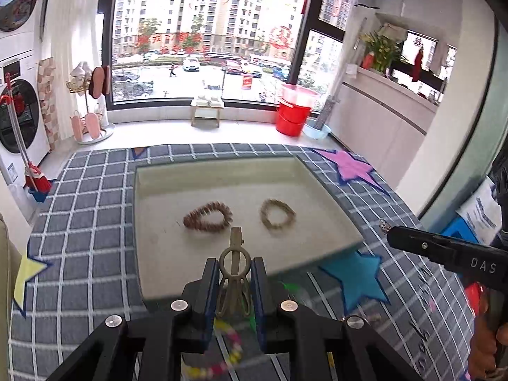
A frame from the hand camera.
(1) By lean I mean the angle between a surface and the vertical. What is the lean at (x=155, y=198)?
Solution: About 90 deg.
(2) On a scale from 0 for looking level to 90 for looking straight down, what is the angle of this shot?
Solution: About 38 deg.
